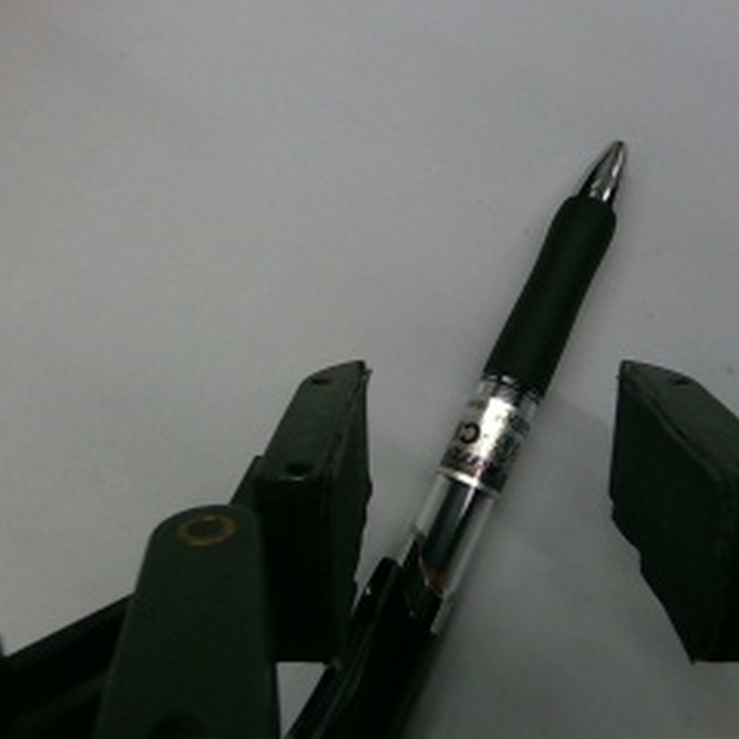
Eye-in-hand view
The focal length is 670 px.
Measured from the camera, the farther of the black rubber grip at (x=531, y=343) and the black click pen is the black rubber grip.
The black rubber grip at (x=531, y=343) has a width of 1.0 cm.
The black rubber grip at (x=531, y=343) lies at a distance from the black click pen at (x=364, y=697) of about 6.4 cm.
